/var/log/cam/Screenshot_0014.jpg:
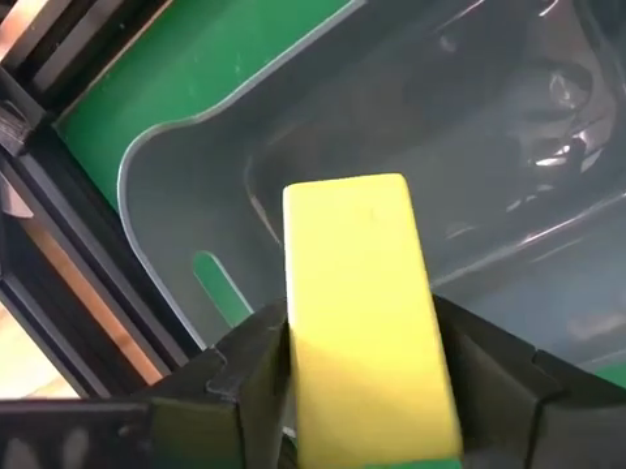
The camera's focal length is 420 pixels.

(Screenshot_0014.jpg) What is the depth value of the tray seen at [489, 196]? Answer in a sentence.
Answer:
From where the picture was taken, the tray seen at [489, 196] is about 15.4 cm away.
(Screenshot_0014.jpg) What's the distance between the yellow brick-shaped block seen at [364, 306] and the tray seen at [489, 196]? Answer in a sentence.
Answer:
The distance separating the yellow brick-shaped block seen at [364, 306] and the tray seen at [489, 196] is roughly 9.2 cm.
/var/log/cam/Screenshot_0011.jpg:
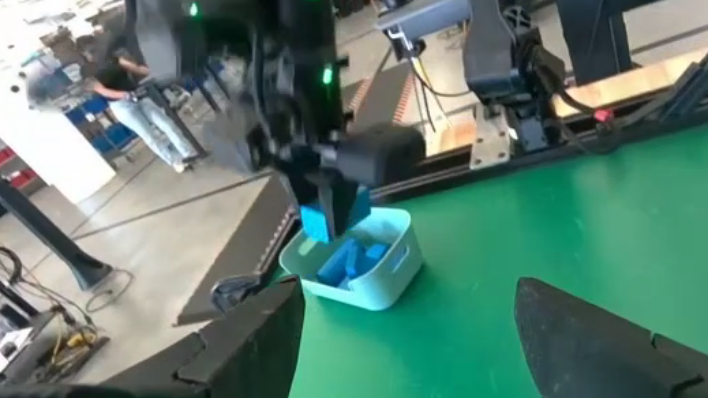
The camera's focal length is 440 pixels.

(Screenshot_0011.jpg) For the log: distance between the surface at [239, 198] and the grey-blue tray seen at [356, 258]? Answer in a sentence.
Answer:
The actual distance between the surface at [239, 198] and the grey-blue tray seen at [356, 258] is close to 331.6 cm.
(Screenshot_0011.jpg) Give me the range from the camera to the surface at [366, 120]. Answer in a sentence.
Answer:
The z-distance from the camera to the surface at [366, 120] is 361.1 cm.
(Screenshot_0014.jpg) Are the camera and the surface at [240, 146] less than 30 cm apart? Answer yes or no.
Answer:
yes
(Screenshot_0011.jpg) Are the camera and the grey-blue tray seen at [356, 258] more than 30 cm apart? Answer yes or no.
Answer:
yes
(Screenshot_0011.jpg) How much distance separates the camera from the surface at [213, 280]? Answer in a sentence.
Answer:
The surface at [213, 280] lies at roughly 275.8 cm from the camera.
